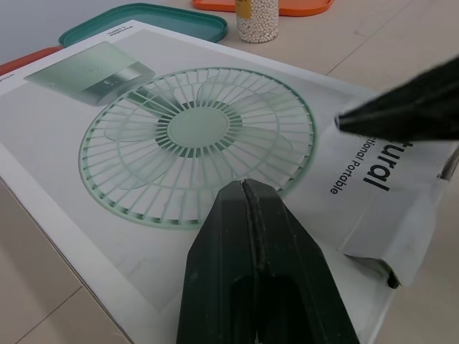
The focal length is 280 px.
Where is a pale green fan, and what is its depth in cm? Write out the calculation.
Pixel: (195, 130)
Endpoints: (86, 186), (304, 102)
Apparent size = sqrt((304 - 86)^2 + (186 - 102)^2) = 234 px
Physical size ≈ 11.2 cm
Depth = focal length * physical size / apparent size = 280 * 11.2 / 234 = 13.4 cm
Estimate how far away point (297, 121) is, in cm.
13.8
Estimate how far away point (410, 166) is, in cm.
11.4
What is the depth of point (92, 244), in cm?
10.2
